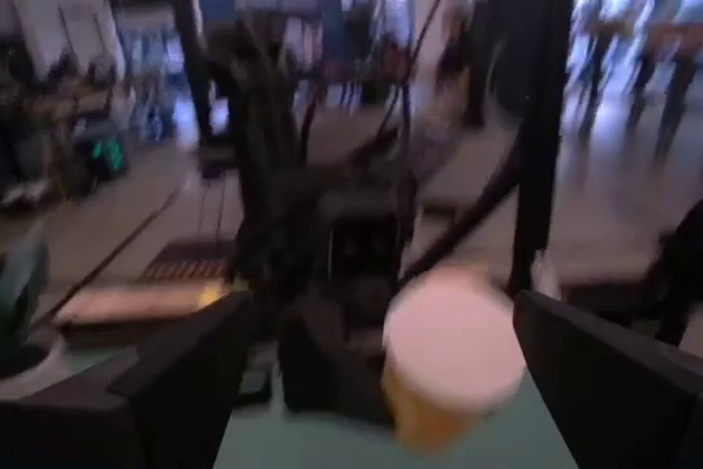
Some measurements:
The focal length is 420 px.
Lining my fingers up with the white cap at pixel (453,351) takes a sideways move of 2.2cm right.
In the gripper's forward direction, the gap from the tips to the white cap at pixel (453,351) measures 1.2cm.
